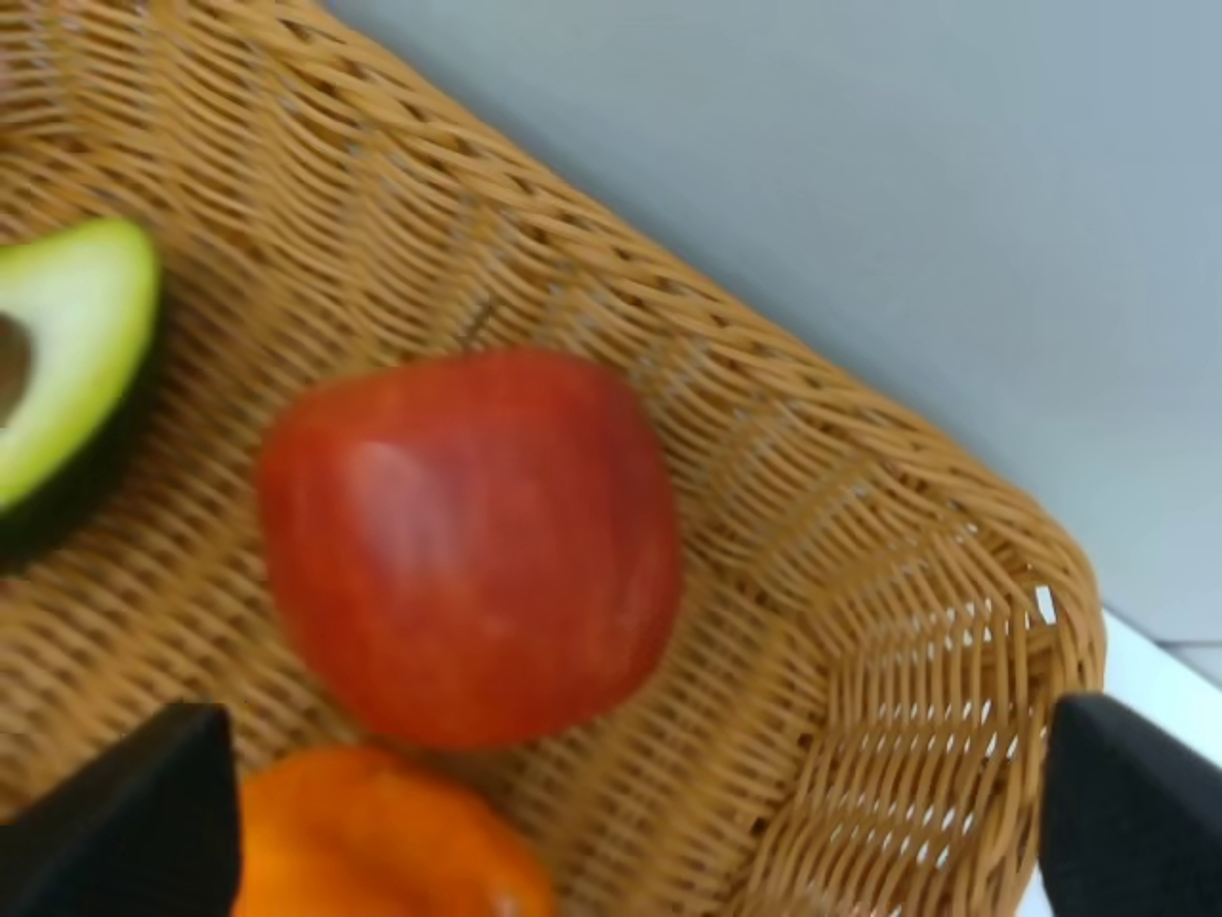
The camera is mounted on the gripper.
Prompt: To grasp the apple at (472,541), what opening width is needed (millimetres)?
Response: 74 millimetres

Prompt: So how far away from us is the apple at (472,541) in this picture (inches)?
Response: 7.4 inches

